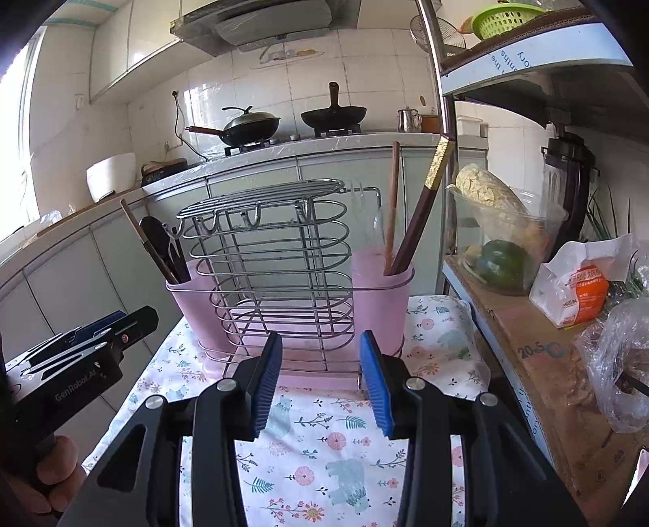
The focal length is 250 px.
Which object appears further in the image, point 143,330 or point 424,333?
point 424,333

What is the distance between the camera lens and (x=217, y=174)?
0.895m

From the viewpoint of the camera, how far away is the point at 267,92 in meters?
1.162

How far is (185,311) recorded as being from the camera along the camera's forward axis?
26.6cm

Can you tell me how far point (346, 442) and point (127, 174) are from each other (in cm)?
145.6

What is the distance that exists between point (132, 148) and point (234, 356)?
1.951 meters

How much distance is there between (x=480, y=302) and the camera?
0.355 meters

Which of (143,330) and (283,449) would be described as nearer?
(143,330)

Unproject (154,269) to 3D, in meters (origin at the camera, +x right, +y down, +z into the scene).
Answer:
(-0.829, -0.030, 1.028)

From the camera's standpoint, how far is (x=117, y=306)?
2.501ft

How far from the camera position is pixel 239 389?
0.078m

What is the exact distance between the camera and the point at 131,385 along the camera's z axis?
2.477ft

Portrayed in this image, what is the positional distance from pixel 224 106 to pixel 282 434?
165.3 cm

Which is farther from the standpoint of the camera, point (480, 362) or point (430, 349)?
point (430, 349)

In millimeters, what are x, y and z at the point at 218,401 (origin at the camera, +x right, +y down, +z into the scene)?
(-34, 41, 68)

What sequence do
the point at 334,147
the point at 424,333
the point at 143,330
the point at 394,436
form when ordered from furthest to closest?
the point at 334,147
the point at 424,333
the point at 143,330
the point at 394,436

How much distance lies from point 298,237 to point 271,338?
3.020ft

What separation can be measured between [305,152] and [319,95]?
0.675 meters

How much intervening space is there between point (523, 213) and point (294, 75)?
1408 millimetres

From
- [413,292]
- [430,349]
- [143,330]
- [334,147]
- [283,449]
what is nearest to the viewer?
[143,330]

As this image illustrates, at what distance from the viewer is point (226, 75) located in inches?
42.86

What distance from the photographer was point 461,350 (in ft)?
0.947

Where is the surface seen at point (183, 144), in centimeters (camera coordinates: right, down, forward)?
(-92.9, -86.9, 130.6)
